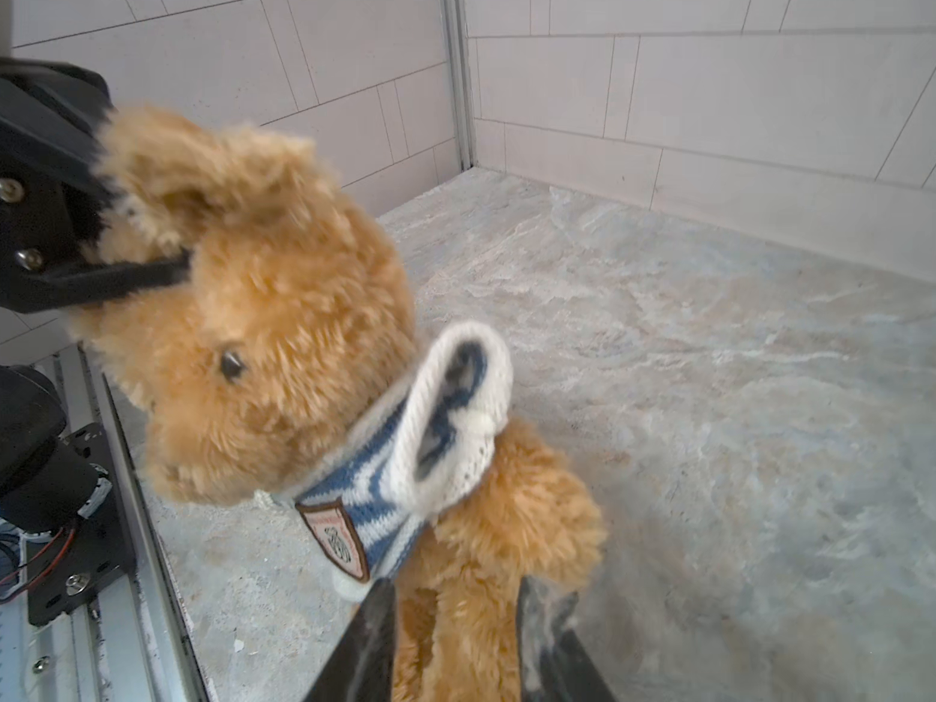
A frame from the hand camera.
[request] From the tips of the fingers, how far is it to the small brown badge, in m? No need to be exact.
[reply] ~0.07 m
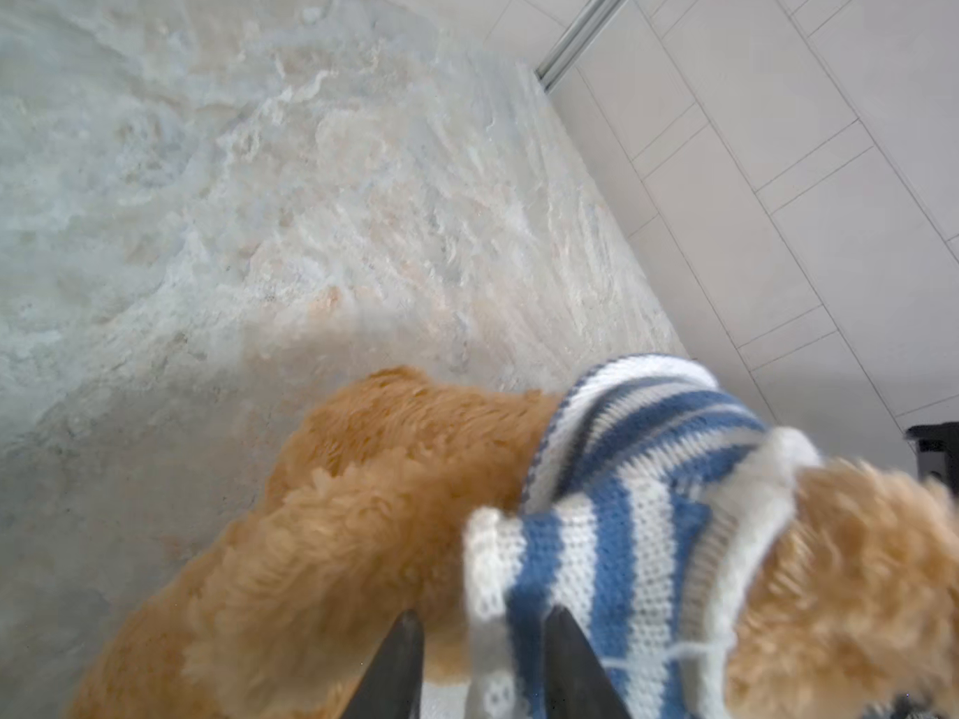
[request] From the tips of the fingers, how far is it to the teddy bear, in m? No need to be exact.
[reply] ~0.08 m
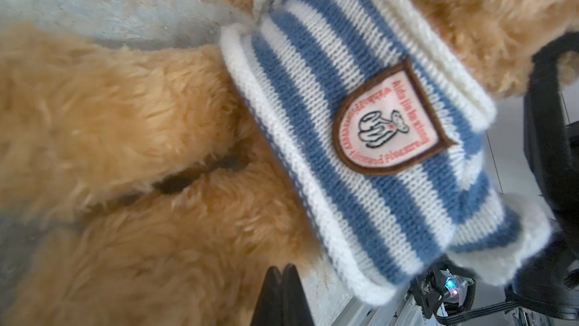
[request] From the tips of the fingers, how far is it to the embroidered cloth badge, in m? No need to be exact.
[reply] ~0.06 m
